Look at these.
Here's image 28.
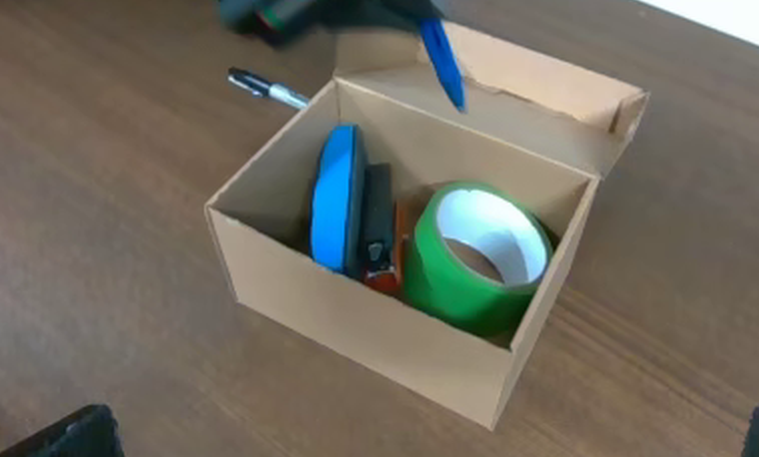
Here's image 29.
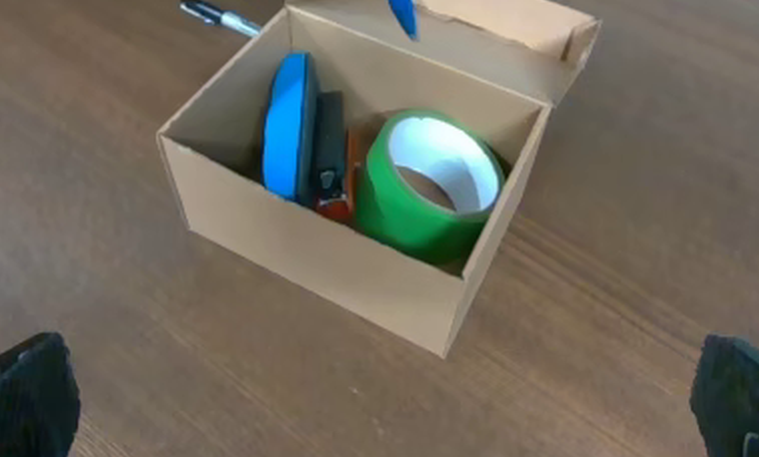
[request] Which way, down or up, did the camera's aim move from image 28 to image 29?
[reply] down
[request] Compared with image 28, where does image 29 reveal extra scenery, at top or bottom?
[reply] bottom
